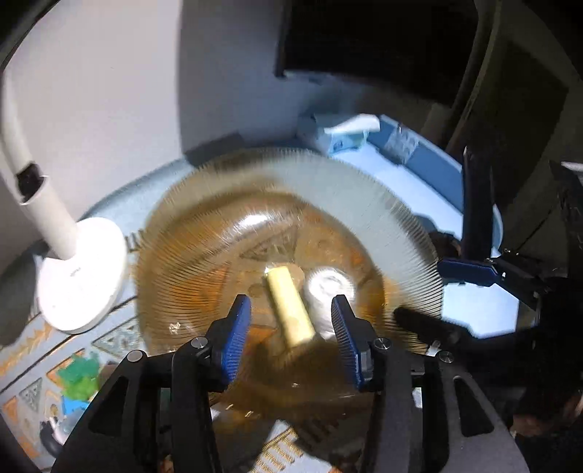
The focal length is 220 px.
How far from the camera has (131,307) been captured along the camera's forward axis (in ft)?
0.60

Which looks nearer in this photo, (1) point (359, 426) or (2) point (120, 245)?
(1) point (359, 426)

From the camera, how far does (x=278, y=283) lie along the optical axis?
213 mm

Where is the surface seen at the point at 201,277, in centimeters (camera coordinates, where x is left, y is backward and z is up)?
(8.6, -20.8, -3.4)

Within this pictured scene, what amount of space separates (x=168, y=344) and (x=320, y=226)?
218 millimetres

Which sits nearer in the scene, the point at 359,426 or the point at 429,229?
the point at 359,426

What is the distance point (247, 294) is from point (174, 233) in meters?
0.09

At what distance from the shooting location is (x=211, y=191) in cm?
22.9

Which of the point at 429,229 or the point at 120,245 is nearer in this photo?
the point at 120,245

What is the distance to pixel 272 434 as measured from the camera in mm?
136

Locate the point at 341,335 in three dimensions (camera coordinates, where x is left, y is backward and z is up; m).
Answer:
(-0.025, -0.096, -0.043)

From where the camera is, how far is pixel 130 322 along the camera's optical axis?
17.3cm

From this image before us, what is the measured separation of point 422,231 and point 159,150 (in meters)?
0.35

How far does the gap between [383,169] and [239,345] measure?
17.24 inches

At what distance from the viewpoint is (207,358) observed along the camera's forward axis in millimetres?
72

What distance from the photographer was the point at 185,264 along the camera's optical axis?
0.643 feet

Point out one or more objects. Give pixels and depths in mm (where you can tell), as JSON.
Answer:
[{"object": "big glass plate", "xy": [364, 204]}, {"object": "bar", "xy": [290, 309], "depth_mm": 197}, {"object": "white desk lamp", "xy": [69, 262]}]

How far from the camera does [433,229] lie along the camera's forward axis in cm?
32.7
